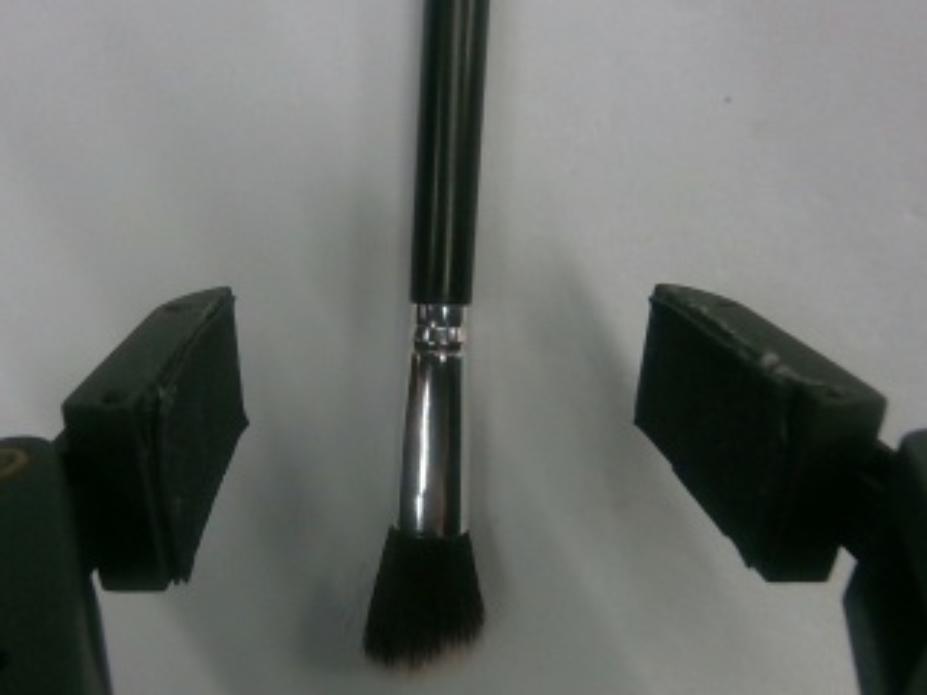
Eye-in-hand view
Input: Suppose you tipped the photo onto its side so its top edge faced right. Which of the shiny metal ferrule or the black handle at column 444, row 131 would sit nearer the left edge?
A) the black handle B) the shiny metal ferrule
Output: B
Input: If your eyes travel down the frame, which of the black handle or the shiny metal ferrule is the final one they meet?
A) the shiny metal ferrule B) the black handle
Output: A
